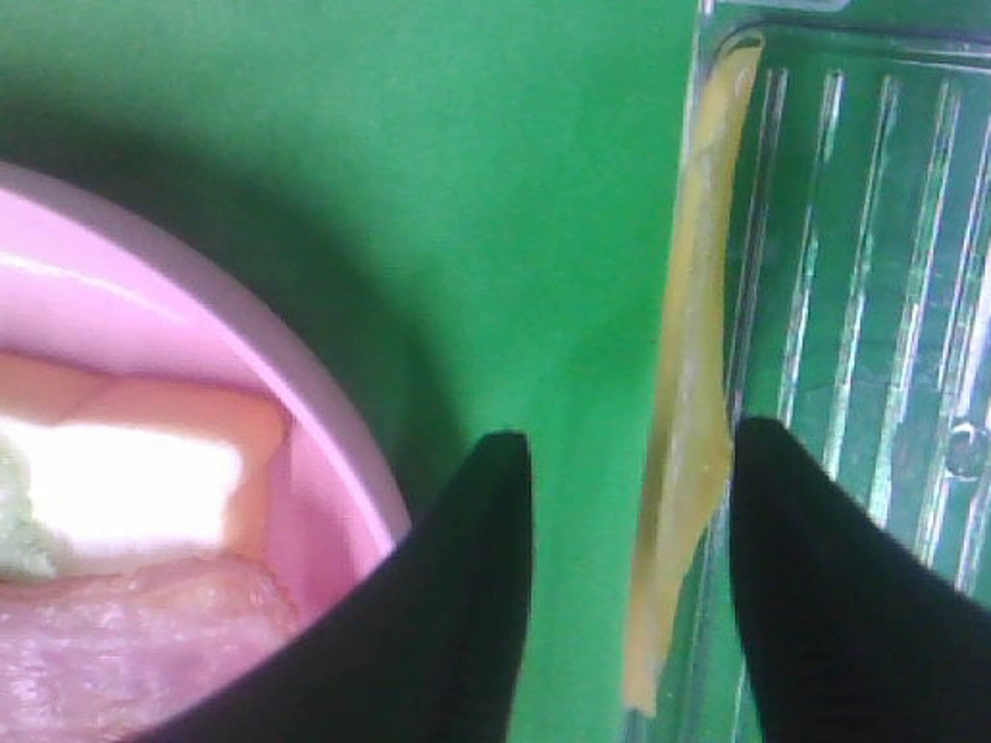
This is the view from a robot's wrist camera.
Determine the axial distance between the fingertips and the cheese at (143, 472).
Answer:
Around 62 millimeters to go.
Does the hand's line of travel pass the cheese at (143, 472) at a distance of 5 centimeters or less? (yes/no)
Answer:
No
